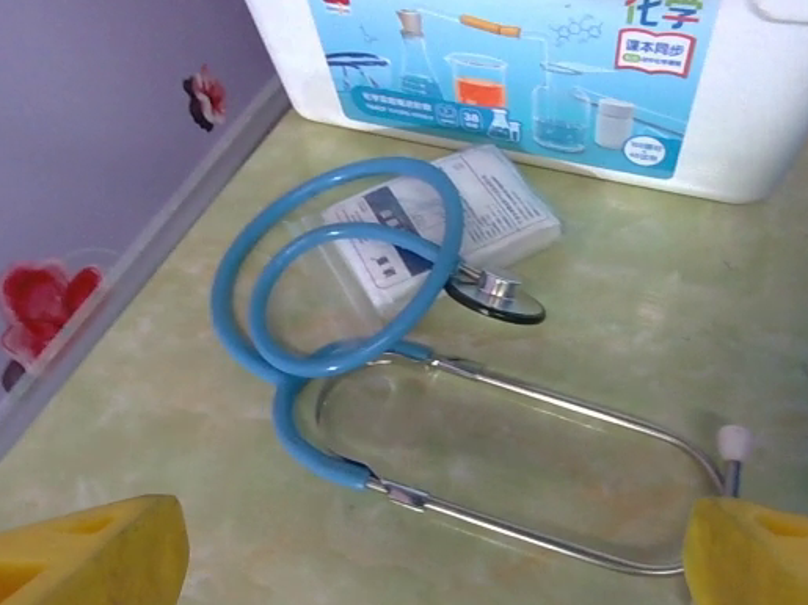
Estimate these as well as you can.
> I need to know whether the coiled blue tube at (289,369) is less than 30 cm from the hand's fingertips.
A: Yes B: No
A
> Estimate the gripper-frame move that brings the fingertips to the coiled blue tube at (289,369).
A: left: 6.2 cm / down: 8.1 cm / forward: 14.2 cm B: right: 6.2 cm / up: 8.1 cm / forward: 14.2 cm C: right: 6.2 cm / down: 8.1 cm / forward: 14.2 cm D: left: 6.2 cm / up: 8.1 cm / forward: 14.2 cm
A
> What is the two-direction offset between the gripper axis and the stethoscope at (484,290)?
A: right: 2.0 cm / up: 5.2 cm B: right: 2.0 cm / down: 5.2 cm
B
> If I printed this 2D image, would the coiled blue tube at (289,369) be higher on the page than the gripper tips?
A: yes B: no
A
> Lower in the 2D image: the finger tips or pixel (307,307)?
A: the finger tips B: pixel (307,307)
A
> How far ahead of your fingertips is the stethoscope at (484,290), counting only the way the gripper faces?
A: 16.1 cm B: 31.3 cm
A
